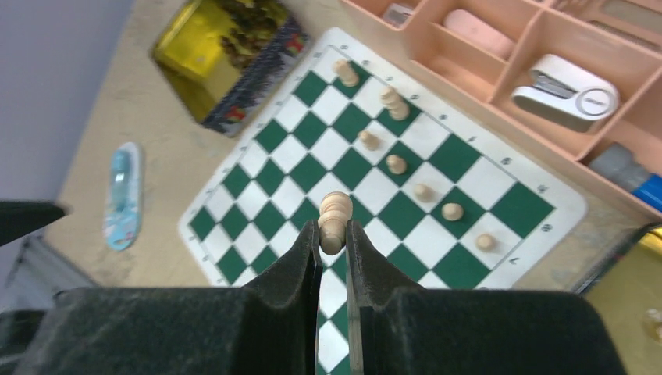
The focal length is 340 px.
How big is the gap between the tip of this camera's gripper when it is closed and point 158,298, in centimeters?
11.7

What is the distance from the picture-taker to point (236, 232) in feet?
1.362

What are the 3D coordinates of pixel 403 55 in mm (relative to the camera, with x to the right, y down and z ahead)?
(61, -129, 315)

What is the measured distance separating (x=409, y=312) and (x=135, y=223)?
1.821 feet

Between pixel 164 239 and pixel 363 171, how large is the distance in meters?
0.302

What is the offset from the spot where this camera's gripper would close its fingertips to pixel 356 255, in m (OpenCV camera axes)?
(0.007, 0.003, -0.049)

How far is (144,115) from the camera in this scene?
536 millimetres

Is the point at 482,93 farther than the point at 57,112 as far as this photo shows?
No

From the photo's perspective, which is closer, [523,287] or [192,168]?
[523,287]

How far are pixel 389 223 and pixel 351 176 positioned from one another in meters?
0.066

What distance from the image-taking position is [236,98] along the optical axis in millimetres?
399

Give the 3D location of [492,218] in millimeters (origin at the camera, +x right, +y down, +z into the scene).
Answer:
(137, 22, 298)

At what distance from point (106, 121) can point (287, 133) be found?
0.381 metres

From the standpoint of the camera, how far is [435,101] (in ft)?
1.107

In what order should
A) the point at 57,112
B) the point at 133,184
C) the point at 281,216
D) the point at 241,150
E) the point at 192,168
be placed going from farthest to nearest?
the point at 57,112 > the point at 133,184 > the point at 192,168 > the point at 241,150 > the point at 281,216

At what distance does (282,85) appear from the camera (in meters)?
0.424

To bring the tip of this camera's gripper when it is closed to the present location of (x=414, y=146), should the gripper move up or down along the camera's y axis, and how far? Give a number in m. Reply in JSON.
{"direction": "up", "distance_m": 0.062}

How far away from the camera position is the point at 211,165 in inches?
17.82

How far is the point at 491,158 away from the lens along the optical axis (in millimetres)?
307

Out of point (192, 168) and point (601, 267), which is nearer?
point (601, 267)

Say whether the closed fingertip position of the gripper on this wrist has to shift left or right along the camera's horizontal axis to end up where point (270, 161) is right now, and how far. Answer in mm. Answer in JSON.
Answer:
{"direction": "left", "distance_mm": 79}

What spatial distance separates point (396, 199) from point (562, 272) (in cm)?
15.1

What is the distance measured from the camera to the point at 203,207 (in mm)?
446

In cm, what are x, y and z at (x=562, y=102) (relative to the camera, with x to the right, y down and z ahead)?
(16.4, -6.6, 24.4)

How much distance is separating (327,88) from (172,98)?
266 millimetres

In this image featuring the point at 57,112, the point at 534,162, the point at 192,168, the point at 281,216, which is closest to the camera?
the point at 534,162

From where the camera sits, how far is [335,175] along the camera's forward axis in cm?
37.1
